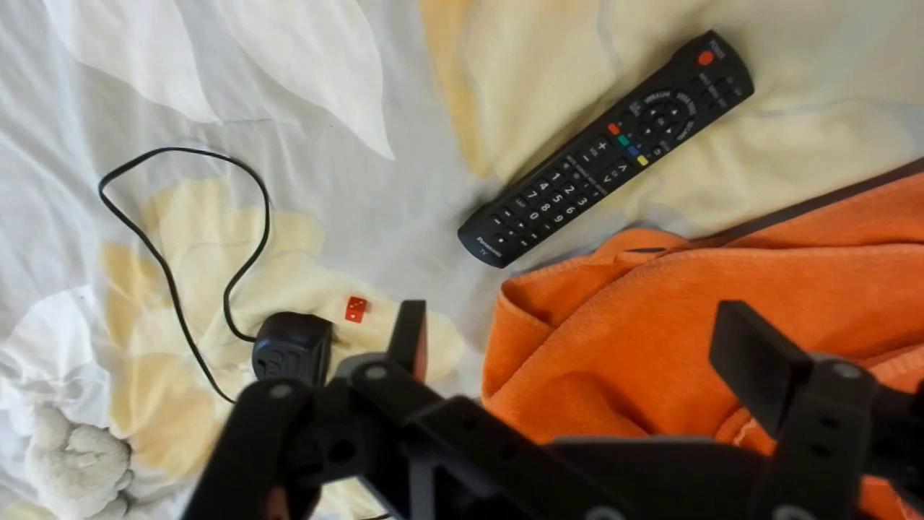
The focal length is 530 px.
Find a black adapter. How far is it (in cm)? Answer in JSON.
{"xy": [292, 347], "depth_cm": 46.9}
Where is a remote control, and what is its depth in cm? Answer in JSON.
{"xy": [606, 147], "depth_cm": 34.0}
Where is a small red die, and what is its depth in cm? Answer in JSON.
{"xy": [355, 309], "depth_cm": 46.0}
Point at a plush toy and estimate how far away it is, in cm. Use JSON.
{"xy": [76, 463], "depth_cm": 62.6}
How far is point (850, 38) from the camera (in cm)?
29.2
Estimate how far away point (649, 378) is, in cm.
39.1
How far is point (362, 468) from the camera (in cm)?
11.5
